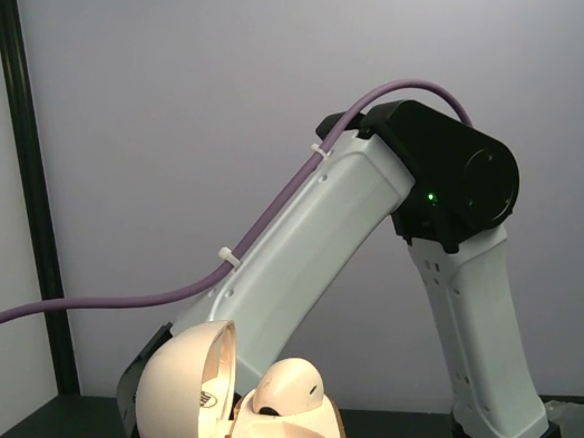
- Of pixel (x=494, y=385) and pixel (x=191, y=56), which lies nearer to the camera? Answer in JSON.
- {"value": "pixel (x=494, y=385)"}
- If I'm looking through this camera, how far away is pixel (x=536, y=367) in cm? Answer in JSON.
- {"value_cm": 74.5}
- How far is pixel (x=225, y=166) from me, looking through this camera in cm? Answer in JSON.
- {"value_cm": 81.6}
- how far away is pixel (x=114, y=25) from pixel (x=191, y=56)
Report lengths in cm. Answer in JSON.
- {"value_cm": 15.5}
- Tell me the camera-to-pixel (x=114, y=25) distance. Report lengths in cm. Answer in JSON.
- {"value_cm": 82.5}
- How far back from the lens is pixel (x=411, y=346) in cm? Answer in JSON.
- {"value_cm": 78.3}
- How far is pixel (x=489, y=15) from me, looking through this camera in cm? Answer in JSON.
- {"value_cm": 68.2}
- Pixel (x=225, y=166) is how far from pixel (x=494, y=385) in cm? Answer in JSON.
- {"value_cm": 55.6}
